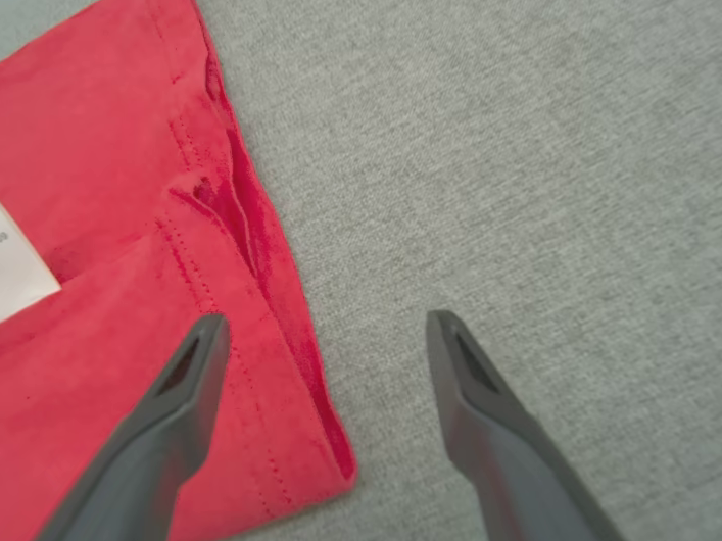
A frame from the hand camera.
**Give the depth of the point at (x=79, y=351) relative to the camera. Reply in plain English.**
I'd say 13.5 centimetres.

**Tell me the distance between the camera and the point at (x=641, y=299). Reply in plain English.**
Estimated at 11.6 centimetres.

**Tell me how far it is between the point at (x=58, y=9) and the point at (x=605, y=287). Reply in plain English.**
Roughly 29.0 centimetres.

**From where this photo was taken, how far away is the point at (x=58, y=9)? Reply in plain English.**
The point at (x=58, y=9) sits about 25.3 centimetres away.

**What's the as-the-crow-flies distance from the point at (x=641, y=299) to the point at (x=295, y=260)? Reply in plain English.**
Around 8.2 centimetres.

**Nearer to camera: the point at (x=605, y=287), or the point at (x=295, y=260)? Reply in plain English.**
The point at (x=605, y=287), by the look of it.

